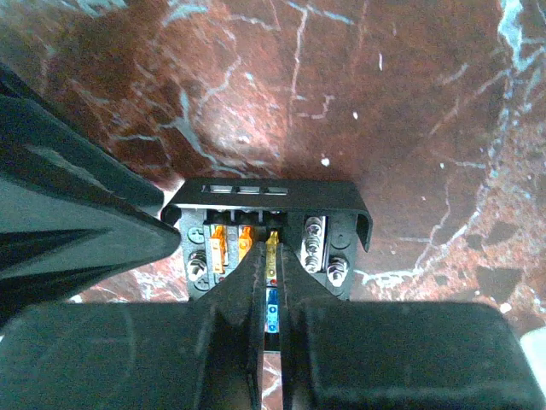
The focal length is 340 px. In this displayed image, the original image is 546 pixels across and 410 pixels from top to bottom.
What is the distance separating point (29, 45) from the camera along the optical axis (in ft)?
0.465

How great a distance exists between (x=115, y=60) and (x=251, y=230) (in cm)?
9.3

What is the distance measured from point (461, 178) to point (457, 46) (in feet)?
0.193

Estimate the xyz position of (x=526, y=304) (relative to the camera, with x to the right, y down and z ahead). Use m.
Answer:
(0.144, 0.055, 0.190)

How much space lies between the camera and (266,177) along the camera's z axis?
6.42 inches

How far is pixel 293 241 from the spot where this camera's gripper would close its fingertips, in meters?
0.014

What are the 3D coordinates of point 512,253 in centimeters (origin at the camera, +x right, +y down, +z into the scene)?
(12.5, 2.4, 17.5)

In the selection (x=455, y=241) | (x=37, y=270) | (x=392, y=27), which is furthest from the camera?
(x=455, y=241)

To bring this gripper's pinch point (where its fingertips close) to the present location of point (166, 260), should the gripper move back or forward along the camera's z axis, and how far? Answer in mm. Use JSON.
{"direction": "forward", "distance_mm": 40}

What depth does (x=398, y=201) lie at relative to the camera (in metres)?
0.165

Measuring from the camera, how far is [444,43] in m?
0.133

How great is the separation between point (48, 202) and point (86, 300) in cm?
14.2

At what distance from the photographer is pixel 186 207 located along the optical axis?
0.148 m

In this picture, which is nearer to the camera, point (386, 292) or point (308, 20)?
point (308, 20)

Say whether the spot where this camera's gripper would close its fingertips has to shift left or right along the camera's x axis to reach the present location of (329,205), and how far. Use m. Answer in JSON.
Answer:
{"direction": "right", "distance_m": 0.028}

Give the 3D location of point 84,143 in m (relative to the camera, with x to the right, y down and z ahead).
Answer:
(-0.068, -0.023, 0.118)

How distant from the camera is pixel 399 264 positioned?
0.597 feet

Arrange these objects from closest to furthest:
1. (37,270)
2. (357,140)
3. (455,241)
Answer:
(37,270)
(357,140)
(455,241)

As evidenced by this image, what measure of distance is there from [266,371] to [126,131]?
0.174m

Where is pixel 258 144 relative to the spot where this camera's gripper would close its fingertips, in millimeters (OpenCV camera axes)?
(-2, -47, 7)

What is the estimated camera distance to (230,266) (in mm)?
157

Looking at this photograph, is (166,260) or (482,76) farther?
(166,260)

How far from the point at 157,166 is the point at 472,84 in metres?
0.146

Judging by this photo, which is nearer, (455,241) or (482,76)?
(482,76)

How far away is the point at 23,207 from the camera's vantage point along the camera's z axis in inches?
3.41

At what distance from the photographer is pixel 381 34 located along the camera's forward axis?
0.133m

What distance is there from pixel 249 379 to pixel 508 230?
6.50 inches
